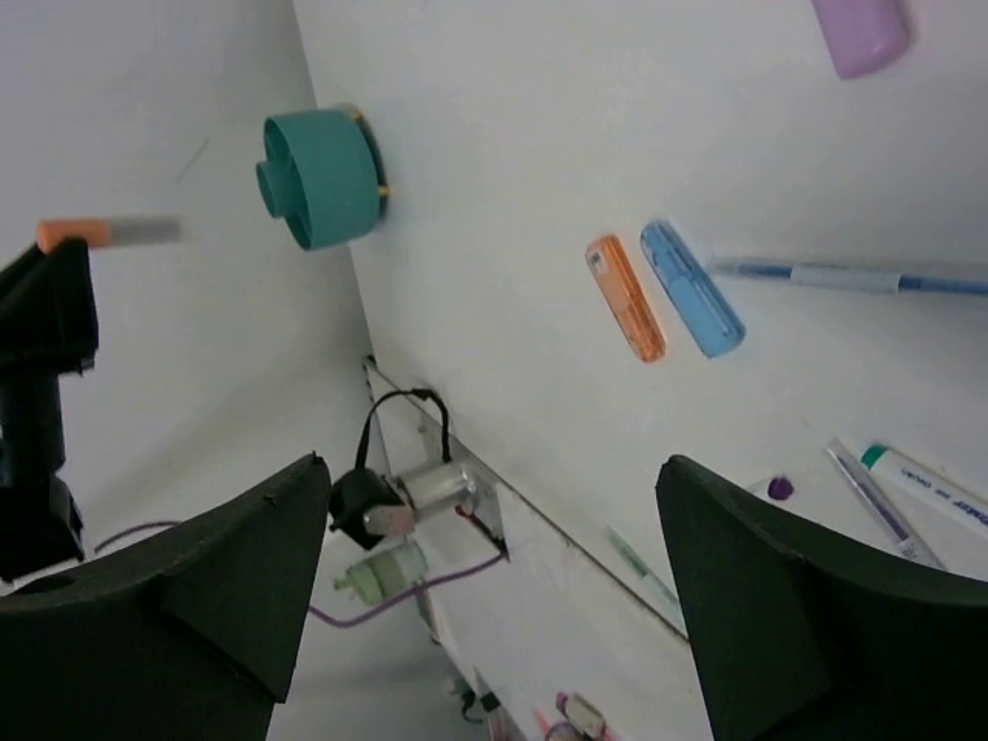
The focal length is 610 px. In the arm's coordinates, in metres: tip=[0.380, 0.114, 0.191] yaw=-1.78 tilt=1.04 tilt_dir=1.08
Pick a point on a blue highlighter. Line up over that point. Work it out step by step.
Blue highlighter: pixel (701, 304)
Spot straight below the gripper: (929, 278)
Offset right in the picture ≈ -0.096 m
Offset up in the picture ≈ -0.052 m
Picture right, in the arm's axes = (cos(yaw), sin(yaw)) = (cos(-1.78), sin(-1.78)) = (-0.208, -0.978)
Picture up, in the arm's axes = (-sin(yaw), cos(yaw)) = (0.978, -0.208)
Move = offset right × picture right + offset up × picture up = -0.096 × (-0.208, -0.978) + (-0.052) × (0.978, -0.208) = (-0.031, 0.105) m
Target = tip + move = (0.380, 0.114) + (-0.031, 0.105) = (0.349, 0.219) m
Length of the move = √((-0.031)² + 0.105²) = 0.109 m
Lined up before the move (within 0.02 m)? 0.109 ≥ 0.02, so no
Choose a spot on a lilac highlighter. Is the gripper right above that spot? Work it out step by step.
Lilac highlighter: pixel (866, 31)
Spot straight below the gripper: (929, 278)
Offset right in the picture ≈ -0.048 m
Offset up in the picture ≈ 0.082 m
Picture right, in the arm's axes = (cos(yaw), sin(yaw)) = (cos(-1.78), sin(-1.78)) = (-0.208, -0.978)
Picture up, in the arm's axes = (-sin(yaw), cos(yaw)) = (0.978, -0.208)
Move = offset right × picture right + offset up × picture up = -0.048 × (-0.208, -0.978) + 0.082 × (0.978, -0.208) = (0.090, 0.030) m
Target = tip + move = (0.380, 0.114) + (0.090, 0.030) = (0.470, 0.144) m
Length of the move = √(0.090² + 0.030²) = 0.095 m
Lined up (within 0.02 m)? 0.095 ≥ 0.02, so no
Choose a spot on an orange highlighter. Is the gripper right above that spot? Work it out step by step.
Orange highlighter: pixel (609, 263)
Spot straight below the gripper: (929, 278)
Offset right in the picture ≈ -0.172 m
Offset up in the picture ≈ -0.057 m (measured parallel to the ground, though from here the point appears above the landing spot)
Picture right, in the arm's axes = (cos(yaw), sin(yaw)) = (cos(-1.78), sin(-1.78)) = (-0.208, -0.978)
Picture up, in the arm's axes = (-sin(yaw), cos(yaw)) = (0.978, -0.208)
Move = offset right × picture right + offset up × picture up = -0.172 × (-0.208, -0.978) + (-0.057) × (0.978, -0.208) = (-0.020, 0.180) m
Target = tip + move = (0.380, 0.114) + (-0.020, 0.180) = (0.360, 0.294) m
Length of the move = √((-0.020)² + 0.180²) = 0.181 m
Lined up (within 0.02 m)? 0.181 ≥ 0.02, so no
